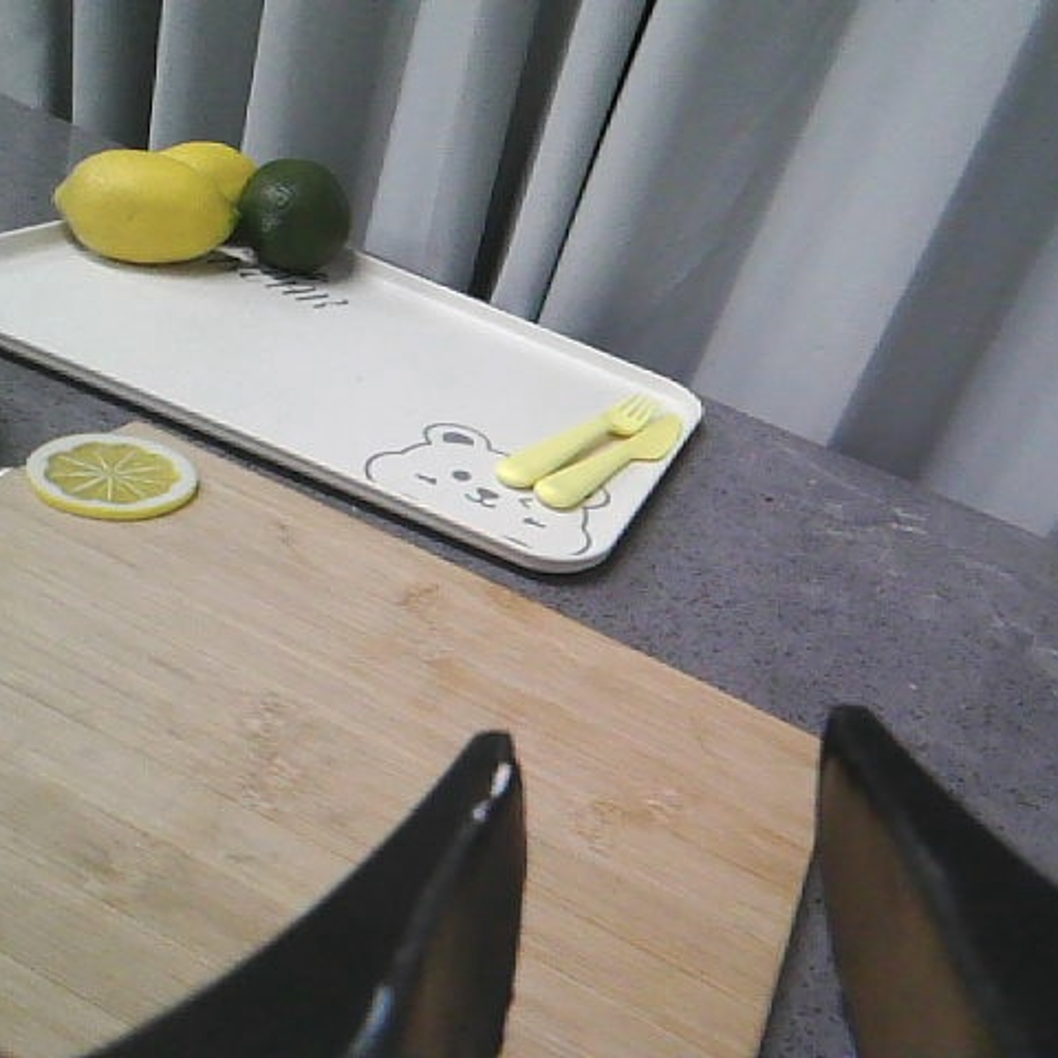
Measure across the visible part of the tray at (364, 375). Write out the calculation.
Actual size ≈ 36.8 cm
Edges: (9, 232), (649, 494)
Apparent size = √((649 − 9)² + (494 − 232)²) = 692 px
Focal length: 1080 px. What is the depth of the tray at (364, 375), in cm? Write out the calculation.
Depth = focal length × actual size / apparent size = 1080 × 36.8 / 692 = 57.4 cm
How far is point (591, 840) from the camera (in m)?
0.338
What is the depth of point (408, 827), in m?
0.091
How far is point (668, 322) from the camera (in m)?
0.782
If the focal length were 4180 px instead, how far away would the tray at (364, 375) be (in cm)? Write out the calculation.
Depth = focal length × actual size / apparent size = 4180 × 36.8 / 692 = 222.3 cm
